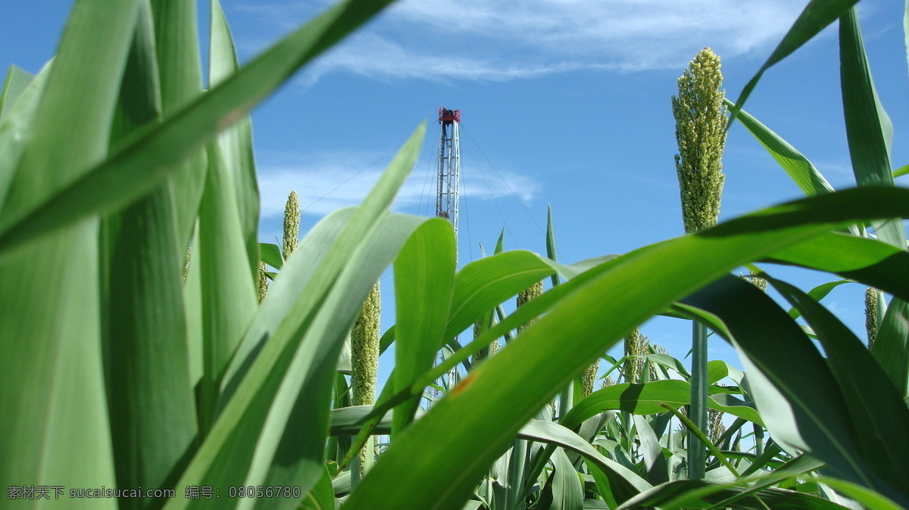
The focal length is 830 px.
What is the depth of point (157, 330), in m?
0.677
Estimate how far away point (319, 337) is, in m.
0.695
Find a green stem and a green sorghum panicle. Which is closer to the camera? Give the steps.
Green stem: pixel (697, 400), depth ≈ 101.9 cm
Green sorghum panicle: pixel (364, 356), depth ≈ 136.2 cm
Compare the depths: 101.9 < 136.2
Closer to the camera: green stem
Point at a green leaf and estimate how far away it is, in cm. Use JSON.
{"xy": [222, 282], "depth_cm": 75.8}
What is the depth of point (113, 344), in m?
0.673
